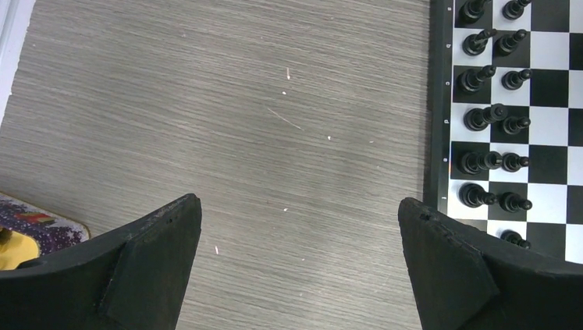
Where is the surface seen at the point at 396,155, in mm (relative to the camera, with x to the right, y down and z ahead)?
(91, -8, 289)

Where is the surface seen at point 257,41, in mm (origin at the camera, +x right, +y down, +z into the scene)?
(-30, -110, 300)

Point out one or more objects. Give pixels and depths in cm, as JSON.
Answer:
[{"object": "board", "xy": [551, 90], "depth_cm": 26.5}]

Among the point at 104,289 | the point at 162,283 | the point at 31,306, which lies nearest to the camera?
the point at 31,306

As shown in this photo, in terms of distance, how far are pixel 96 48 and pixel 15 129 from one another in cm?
10.3

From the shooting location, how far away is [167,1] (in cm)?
30.7

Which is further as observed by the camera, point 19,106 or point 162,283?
point 19,106

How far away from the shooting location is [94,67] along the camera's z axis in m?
0.31

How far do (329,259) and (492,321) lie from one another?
0.729 feet

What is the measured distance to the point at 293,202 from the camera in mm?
293

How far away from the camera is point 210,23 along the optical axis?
11.95 inches

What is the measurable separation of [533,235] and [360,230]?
13.9 centimetres

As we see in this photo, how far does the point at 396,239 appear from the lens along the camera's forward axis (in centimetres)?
28.6

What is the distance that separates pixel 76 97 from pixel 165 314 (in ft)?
0.89

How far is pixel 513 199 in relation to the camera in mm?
260

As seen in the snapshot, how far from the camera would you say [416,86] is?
0.29m

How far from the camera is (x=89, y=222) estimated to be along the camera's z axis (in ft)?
1.00

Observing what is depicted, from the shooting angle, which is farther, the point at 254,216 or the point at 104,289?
the point at 254,216
